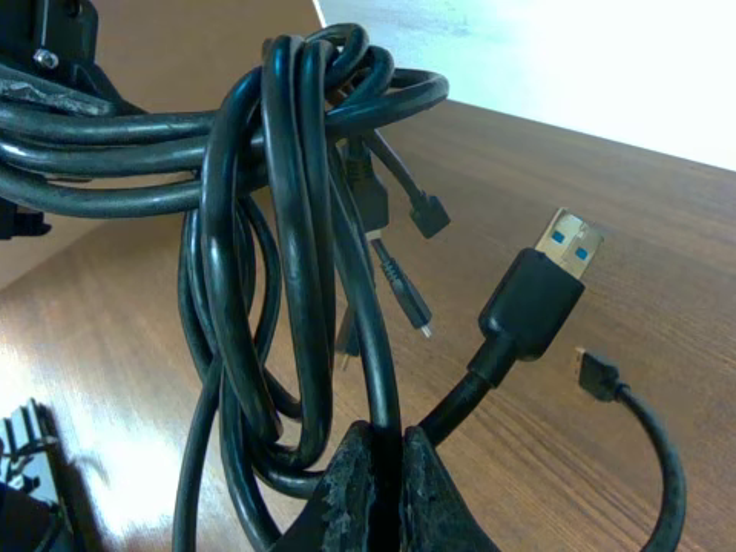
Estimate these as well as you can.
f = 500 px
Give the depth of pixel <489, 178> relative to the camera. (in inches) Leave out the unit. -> 26.4
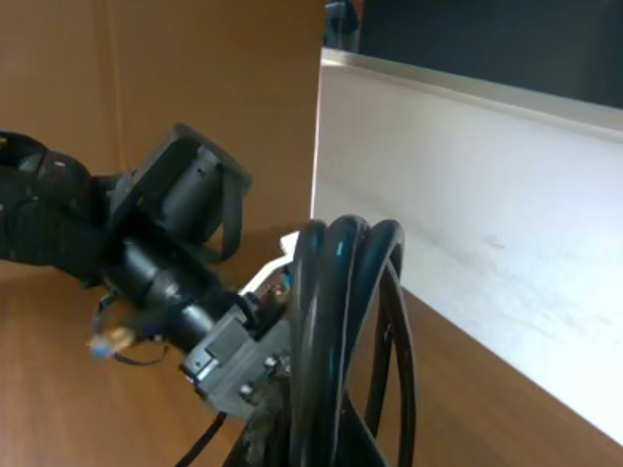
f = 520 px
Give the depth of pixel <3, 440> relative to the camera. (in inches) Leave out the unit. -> 23.9
